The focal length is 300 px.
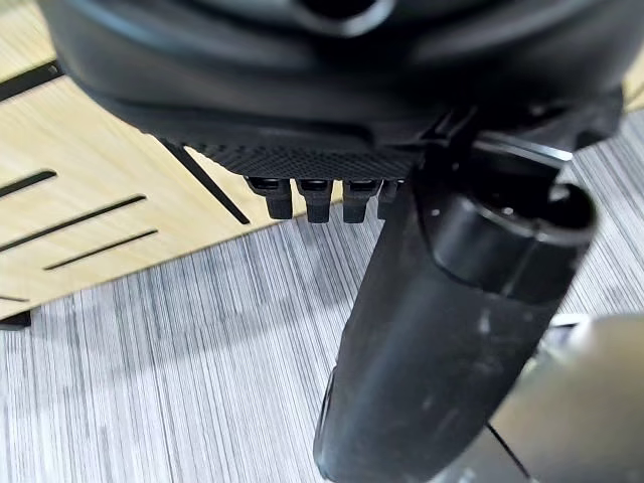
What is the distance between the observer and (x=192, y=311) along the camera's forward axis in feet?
2.218

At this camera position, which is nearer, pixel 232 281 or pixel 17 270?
pixel 17 270

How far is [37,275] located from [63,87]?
431 millimetres

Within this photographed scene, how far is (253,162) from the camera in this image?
81 mm

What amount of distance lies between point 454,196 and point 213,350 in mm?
695

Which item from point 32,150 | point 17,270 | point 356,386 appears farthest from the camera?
point 17,270

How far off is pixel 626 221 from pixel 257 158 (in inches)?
31.20

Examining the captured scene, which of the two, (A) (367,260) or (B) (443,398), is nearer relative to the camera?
(B) (443,398)

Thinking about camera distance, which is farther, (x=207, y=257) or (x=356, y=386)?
(x=207, y=257)

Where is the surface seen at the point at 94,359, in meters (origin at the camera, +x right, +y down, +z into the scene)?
(-0.538, 0.232, 0.674)

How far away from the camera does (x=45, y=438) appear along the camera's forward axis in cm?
64.1

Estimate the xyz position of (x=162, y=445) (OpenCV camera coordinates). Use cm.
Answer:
(-35.0, 38.0, 61.1)

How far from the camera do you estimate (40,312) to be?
716 millimetres

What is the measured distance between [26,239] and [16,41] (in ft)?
1.048

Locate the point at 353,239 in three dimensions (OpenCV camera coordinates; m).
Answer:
(0.035, -0.031, 0.673)

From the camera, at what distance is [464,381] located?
6.5 centimetres

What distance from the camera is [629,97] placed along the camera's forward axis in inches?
22.41

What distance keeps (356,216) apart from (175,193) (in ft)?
1.208

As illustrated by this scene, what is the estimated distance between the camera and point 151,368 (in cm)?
65.4

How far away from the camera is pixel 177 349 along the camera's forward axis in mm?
659

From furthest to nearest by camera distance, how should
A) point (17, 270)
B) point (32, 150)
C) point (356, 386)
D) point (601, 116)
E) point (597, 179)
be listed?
point (597, 179) → point (17, 270) → point (32, 150) → point (356, 386) → point (601, 116)

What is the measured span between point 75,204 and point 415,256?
48.0 centimetres

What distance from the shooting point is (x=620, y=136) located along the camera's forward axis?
65.1 centimetres
